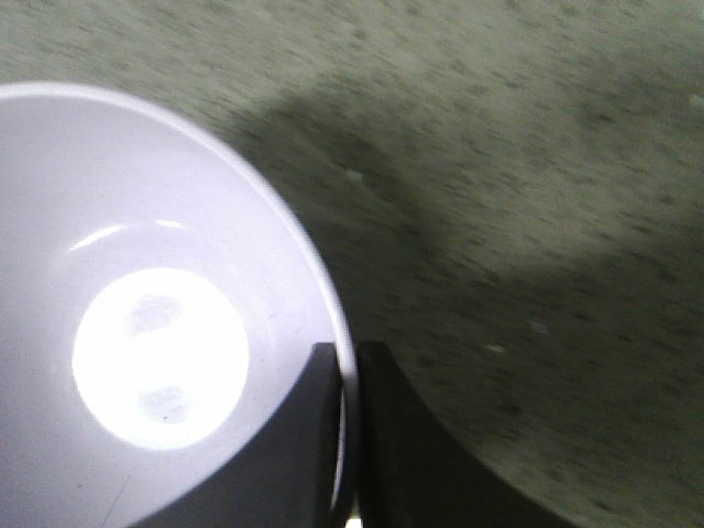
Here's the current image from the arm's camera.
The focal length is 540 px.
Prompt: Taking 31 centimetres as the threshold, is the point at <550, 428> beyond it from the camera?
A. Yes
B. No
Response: B.

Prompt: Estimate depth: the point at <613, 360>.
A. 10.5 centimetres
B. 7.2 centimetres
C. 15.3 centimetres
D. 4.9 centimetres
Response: C.

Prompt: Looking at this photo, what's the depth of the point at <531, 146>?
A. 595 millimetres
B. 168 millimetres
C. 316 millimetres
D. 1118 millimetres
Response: B.

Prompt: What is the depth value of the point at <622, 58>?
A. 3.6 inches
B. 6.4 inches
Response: B.

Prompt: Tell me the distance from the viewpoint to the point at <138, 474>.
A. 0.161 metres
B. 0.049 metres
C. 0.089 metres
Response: A.

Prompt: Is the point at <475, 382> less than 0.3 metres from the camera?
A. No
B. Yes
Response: B.

